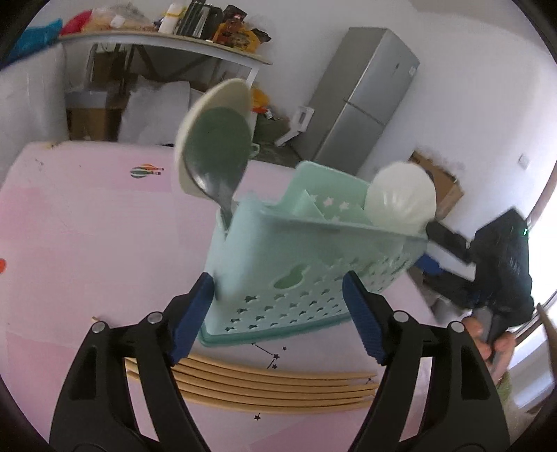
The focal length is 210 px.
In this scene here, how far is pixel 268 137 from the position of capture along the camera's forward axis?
1.905 metres

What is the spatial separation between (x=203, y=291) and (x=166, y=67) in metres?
1.877

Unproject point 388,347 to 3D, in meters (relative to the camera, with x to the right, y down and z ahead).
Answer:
(0.039, 0.046, 0.060)

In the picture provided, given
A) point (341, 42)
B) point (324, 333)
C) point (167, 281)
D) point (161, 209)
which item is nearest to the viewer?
point (167, 281)

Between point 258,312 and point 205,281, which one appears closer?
point 205,281

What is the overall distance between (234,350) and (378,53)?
210.3cm

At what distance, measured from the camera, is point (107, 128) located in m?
0.828

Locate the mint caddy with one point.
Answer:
(296, 278)

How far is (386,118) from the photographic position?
5.819 ft

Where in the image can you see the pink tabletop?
(87, 226)

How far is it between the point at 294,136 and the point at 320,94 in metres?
0.549

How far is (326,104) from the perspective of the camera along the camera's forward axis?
5.899 feet

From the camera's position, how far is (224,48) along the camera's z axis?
0.605 m

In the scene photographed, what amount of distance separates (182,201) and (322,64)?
2274 millimetres

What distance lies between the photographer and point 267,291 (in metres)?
0.111

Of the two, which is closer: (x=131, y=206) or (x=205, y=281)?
(x=205, y=281)

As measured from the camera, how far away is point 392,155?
1851mm

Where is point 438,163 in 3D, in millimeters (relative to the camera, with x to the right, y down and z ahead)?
(1190, -432, 1240)

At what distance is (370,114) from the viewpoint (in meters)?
1.709
